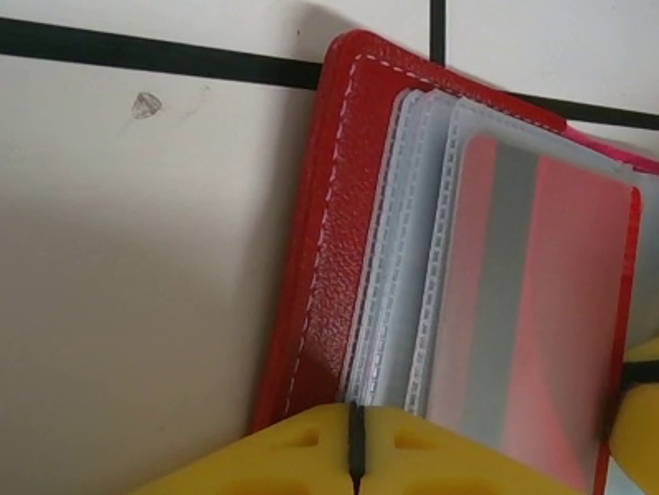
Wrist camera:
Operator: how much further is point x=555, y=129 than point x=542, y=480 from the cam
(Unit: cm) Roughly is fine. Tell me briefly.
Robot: 5 centimeters farther.
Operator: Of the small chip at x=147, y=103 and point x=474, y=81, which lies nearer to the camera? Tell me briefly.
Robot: The small chip at x=147, y=103.
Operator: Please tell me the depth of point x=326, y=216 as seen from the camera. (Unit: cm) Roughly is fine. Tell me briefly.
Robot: About 9 centimeters from the camera.
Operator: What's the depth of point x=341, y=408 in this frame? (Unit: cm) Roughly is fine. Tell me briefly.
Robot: Around 9 centimeters.
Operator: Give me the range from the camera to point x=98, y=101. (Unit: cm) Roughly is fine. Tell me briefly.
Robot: Maybe 8 centimeters.
